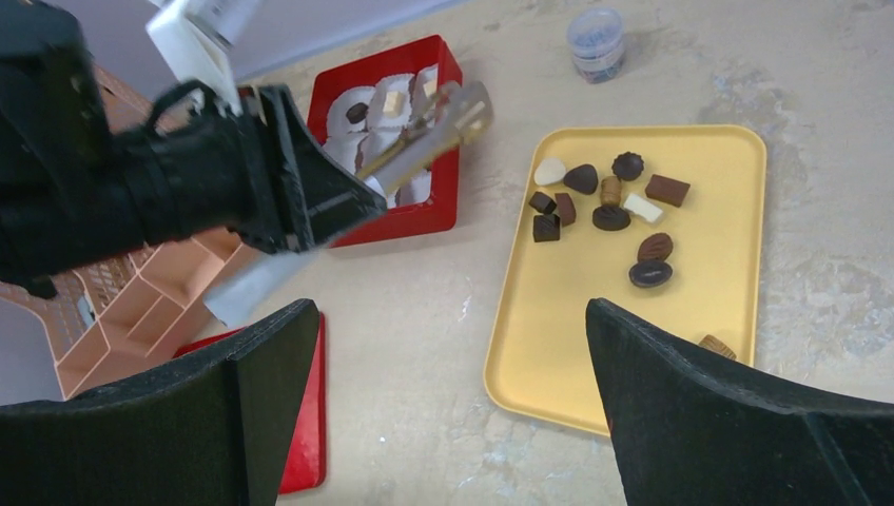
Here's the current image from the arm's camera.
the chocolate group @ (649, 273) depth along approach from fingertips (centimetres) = 16.3
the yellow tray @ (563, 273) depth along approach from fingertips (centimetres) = 19.5
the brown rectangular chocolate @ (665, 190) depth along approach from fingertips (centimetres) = 24.0
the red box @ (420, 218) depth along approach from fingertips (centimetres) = 27.1
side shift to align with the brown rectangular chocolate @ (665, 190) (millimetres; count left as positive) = -200
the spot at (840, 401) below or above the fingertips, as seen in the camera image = below
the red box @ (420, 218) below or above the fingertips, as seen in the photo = above
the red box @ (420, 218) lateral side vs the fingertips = left
